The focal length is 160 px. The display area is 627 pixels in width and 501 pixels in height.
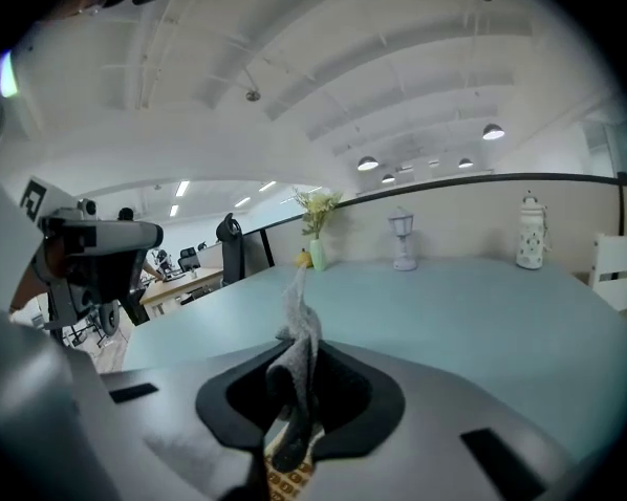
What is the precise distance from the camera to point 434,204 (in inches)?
17.57

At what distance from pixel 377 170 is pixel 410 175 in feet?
3.92

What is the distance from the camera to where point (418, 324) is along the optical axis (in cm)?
21.4

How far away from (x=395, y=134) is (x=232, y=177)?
15.452 feet

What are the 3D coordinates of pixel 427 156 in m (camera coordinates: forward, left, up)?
(4.216, -3.740, 3.119)

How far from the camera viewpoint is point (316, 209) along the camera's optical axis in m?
0.57

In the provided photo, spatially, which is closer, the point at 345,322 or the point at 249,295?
the point at 345,322

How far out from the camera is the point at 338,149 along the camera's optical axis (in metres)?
4.48

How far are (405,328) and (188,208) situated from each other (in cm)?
615.2

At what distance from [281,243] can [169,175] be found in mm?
2265

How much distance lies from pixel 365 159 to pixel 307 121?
5.445 ft

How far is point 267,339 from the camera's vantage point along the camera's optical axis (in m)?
0.26

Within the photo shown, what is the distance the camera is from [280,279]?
2.036ft

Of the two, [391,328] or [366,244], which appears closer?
[391,328]

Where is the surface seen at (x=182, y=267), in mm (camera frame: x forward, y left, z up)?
(2442, 2454, -298)

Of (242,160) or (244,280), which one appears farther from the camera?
(242,160)

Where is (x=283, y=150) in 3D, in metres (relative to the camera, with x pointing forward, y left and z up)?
(3.248, 0.657, 2.281)

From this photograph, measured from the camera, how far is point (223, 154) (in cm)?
226.1

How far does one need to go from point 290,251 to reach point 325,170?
429.0 cm

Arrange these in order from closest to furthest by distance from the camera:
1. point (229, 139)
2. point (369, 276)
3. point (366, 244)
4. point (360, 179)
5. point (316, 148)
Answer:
point (369, 276) → point (366, 244) → point (229, 139) → point (316, 148) → point (360, 179)

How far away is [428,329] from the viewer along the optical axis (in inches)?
7.71

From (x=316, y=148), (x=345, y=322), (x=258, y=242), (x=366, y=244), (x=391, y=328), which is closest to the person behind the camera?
(x=391, y=328)

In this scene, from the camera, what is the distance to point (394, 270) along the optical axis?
45.7 cm
